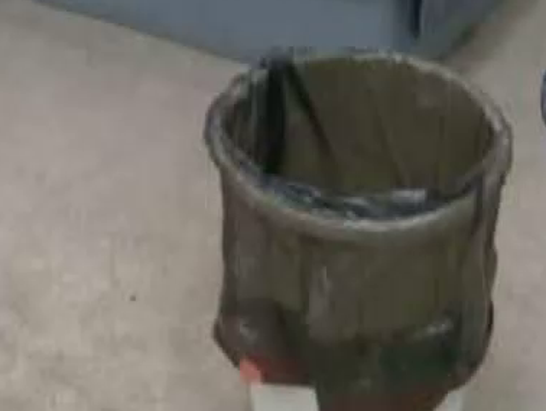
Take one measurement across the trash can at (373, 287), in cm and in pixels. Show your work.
Physical size: about 21.4 cm
Edges: (223, 287), (491, 287)
Apparent size = 491 - 223 = 268 px
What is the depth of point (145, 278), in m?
0.937
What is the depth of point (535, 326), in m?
0.799
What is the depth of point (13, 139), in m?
1.265
